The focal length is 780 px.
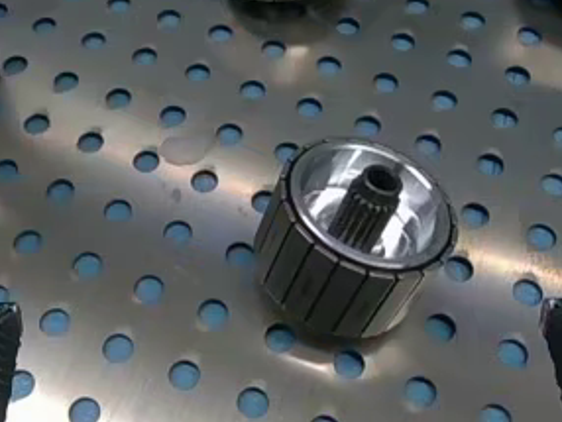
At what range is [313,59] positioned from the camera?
8.90 inches

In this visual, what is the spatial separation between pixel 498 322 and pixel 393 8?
105mm

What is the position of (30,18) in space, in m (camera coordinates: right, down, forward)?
(-0.075, -0.057, 0.226)

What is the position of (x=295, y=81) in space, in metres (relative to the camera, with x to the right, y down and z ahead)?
(0.004, -0.036, 0.221)

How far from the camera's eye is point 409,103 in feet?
0.720

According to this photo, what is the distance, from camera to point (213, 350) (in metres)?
0.172

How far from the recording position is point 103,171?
19.7 centimetres

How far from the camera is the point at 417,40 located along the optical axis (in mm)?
233

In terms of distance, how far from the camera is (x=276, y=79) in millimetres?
221

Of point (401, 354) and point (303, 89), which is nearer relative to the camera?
point (401, 354)

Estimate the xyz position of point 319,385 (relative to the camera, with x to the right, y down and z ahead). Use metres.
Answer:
(0.008, 0.038, 0.169)

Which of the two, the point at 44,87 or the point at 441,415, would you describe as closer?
the point at 441,415

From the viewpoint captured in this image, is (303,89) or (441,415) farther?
(303,89)

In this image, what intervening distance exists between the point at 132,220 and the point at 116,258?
0.45 inches

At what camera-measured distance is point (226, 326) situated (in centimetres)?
17.5

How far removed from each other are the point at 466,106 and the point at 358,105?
30mm

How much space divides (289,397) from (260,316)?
0.066 feet

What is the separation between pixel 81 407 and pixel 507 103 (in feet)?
0.461

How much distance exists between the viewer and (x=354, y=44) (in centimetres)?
23.1

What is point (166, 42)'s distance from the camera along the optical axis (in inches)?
8.88
